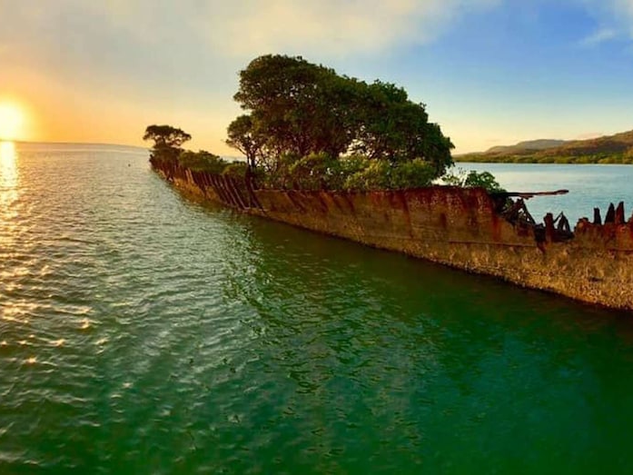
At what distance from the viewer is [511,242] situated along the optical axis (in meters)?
17.2

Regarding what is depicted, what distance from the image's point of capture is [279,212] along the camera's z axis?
109 ft

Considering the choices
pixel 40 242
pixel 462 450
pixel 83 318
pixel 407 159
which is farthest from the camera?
pixel 407 159

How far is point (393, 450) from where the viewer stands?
8289 millimetres

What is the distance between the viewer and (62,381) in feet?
35.9

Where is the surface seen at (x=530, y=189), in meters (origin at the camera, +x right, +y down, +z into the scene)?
(31.44, -7.06, 64.44)

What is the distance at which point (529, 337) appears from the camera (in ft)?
42.2

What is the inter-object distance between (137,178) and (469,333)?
76162 mm

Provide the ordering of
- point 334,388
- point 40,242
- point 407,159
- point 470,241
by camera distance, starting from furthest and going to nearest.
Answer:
point 407,159, point 40,242, point 470,241, point 334,388

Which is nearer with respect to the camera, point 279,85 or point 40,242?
point 40,242

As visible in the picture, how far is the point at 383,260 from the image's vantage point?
21.9 metres

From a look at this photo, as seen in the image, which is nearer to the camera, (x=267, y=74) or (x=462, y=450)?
(x=462, y=450)

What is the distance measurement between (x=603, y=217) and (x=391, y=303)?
31909mm

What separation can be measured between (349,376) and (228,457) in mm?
3692

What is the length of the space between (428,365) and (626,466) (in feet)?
15.5

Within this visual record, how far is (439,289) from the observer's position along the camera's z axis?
57.1 feet

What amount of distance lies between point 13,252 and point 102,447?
18.1 m

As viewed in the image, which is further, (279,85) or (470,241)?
(279,85)

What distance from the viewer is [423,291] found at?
17277 mm

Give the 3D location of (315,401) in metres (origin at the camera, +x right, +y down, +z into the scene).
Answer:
(0.01, 3.56, 9.94)

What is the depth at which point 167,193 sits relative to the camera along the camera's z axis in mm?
54487

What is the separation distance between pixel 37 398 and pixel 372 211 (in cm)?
1667

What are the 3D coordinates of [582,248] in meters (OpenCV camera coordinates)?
(9.23, 0.38, 15.09)
